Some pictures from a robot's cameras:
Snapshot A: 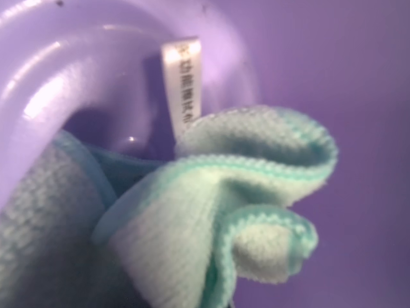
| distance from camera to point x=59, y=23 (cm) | 8 |
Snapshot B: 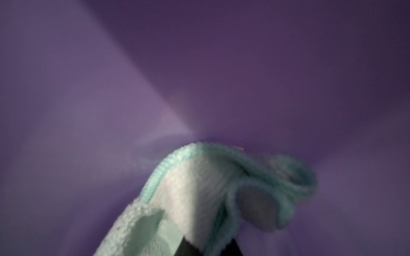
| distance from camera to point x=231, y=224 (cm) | 6 |
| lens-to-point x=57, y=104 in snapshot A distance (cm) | 9 |
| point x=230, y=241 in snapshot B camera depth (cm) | 6 |
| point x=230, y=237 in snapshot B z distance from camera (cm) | 6 |
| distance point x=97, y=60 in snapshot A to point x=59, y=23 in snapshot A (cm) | 2 |
